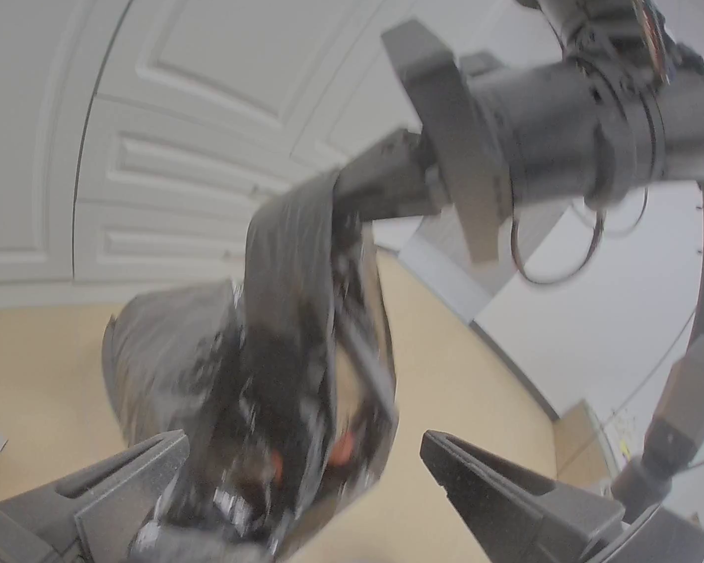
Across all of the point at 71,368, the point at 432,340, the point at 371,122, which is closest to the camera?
the point at 71,368

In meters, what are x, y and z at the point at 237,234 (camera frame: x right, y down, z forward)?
(-0.276, -0.122, 0.590)

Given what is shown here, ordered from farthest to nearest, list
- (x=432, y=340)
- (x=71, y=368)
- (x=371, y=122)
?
(x=432, y=340) > (x=371, y=122) > (x=71, y=368)

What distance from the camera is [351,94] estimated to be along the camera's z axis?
534 millimetres

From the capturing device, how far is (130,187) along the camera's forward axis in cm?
34.4

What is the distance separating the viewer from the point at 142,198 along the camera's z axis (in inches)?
14.69

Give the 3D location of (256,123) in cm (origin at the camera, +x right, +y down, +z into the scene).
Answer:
(-17.4, -31.6, 44.3)

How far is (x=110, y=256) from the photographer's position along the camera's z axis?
384mm

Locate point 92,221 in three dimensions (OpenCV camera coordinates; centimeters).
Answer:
(-46.1, -12.8, 32.0)

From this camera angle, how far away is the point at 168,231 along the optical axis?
0.453 meters

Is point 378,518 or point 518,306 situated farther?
point 518,306

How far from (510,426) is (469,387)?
343 millimetres

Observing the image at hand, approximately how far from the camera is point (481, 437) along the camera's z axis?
92.8 cm

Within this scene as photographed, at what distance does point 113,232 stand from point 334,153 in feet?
1.759

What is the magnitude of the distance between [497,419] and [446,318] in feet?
2.973

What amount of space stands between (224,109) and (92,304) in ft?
1.686

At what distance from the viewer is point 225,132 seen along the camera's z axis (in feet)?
1.358

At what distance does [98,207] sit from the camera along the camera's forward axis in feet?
1.041

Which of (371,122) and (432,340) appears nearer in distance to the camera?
(371,122)

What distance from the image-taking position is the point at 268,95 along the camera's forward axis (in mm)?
421

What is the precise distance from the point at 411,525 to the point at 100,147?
3.241ft

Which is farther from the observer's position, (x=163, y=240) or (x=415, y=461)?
(x=415, y=461)

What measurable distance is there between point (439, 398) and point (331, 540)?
29.17 inches
